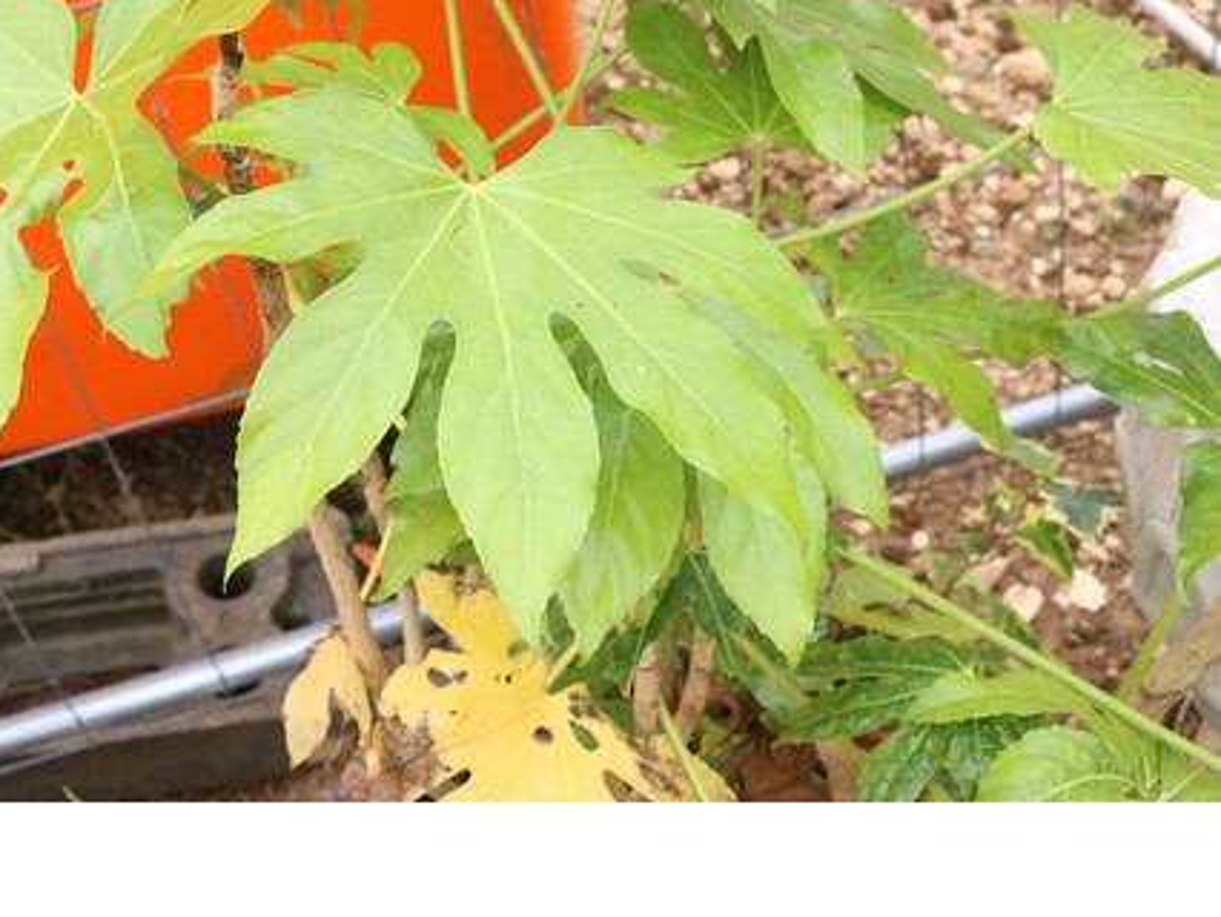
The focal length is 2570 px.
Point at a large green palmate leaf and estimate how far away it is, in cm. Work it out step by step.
Pixel: (500, 325)
Edge pixels: (173, 250), (775, 405)
Size in the image = sqrt((775 - 173)^2 + (405 - 250)^2) = 622 px
True size ≈ 24.9 cm
Distance = focal length * true size / size in the image = 2570 * 24.9 / 622 = 102.9 cm
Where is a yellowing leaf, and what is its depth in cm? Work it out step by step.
Pixel: (511, 717)
Edge pixels: (425, 657), (689, 798)
Size in the image = sqrt((689 - 425)^2 + (798 - 657)^2) = 299 px
True size ≈ 15.1 cm
Distance = focal length * true size / size in the image = 2570 * 15.1 / 299 = 129.8 cm
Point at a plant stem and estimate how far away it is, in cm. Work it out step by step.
Pixel: (270, 328)
Edge pixels: (224, 35), (374, 689)
Size in the image = sqrt((374 - 224)^2 + (689 - 35)^2) = 671 px
True size ≈ 32.6 cm
Distance = focal length * true size / size in the image = 2570 * 32.6 / 671 = 124.9 cm
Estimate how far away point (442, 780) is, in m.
1.293
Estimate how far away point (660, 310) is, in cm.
103.3
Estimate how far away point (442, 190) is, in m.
1.062
